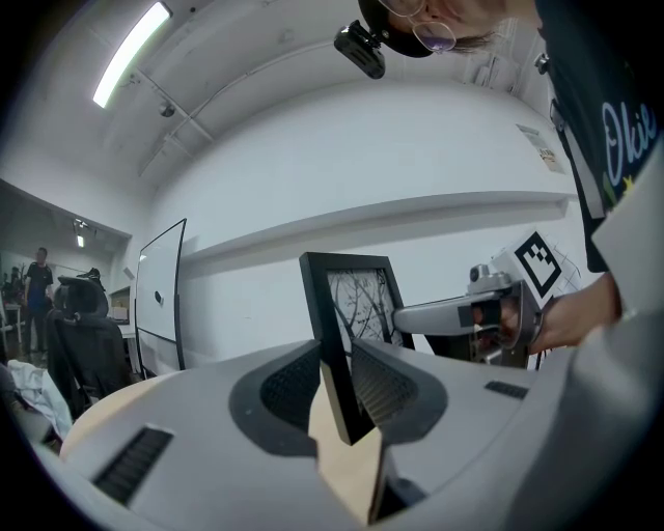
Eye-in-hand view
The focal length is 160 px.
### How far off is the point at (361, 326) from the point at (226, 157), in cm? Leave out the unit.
177.6

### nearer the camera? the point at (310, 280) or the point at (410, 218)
point at (310, 280)

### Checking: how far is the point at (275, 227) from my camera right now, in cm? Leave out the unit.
81.8

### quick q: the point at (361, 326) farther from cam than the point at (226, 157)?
no

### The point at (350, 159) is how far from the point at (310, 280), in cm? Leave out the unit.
91.9

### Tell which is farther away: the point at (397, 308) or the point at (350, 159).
point at (350, 159)

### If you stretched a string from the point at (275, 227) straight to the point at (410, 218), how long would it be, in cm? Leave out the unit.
74.0

